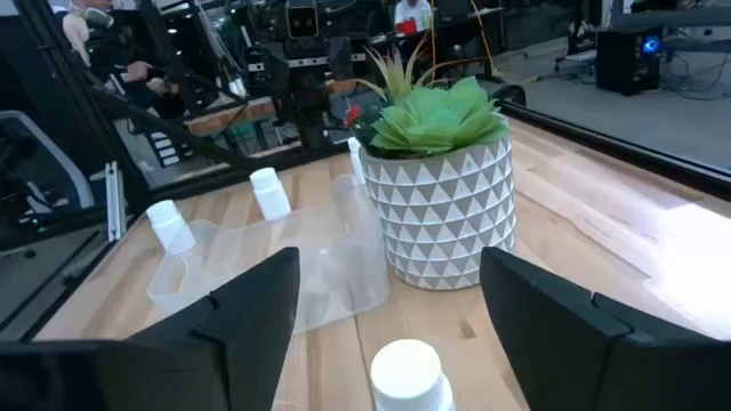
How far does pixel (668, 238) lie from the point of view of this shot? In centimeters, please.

I'd say 33.1 centimeters.

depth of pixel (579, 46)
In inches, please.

It's roughly 157.4 inches from the lens.

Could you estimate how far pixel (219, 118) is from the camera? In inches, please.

Looks like 64.4 inches.

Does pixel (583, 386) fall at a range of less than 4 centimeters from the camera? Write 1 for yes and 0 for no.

0

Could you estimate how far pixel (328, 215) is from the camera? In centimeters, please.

Roughly 51.2 centimeters from the viewpoint.

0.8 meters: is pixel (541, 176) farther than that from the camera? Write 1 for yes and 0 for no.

0

